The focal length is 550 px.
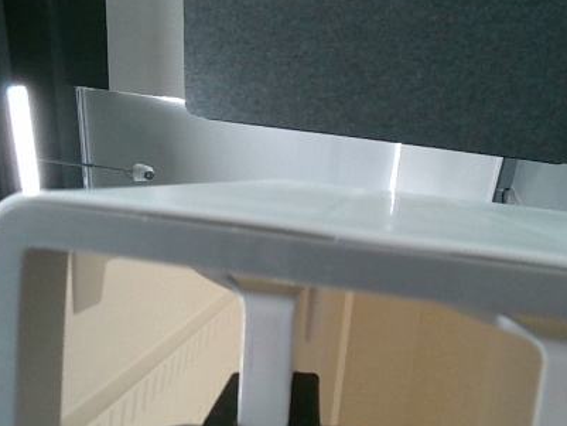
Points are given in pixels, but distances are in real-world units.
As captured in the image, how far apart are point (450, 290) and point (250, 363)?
48 millimetres

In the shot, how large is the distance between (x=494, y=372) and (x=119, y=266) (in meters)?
0.223

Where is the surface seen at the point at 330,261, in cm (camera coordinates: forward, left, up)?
(11.8, -1.0, -1.0)

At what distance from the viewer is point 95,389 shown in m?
0.179

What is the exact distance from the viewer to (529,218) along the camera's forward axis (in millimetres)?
268

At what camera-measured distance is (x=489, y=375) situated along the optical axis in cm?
30.9

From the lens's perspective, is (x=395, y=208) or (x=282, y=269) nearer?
(x=282, y=269)

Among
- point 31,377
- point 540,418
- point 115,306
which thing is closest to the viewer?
point 540,418

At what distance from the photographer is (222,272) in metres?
0.123

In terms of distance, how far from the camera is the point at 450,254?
0.113 m

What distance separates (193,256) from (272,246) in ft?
0.060

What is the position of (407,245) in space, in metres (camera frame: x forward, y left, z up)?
(0.115, -0.026, -0.007)

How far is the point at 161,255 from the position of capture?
4.91 inches

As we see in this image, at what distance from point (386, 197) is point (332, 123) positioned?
2418 millimetres

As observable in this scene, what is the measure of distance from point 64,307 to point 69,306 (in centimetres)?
1.5

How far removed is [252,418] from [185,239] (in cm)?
4.5

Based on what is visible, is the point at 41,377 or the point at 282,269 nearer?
the point at 282,269

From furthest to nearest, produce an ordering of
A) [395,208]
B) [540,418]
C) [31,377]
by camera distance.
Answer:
[395,208], [31,377], [540,418]

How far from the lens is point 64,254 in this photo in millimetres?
143

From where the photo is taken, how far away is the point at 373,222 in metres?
0.146

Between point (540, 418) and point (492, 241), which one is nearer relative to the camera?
point (540, 418)

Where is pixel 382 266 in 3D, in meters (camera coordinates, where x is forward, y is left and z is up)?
(0.117, -0.021, -0.012)

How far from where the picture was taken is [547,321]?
0.385 feet
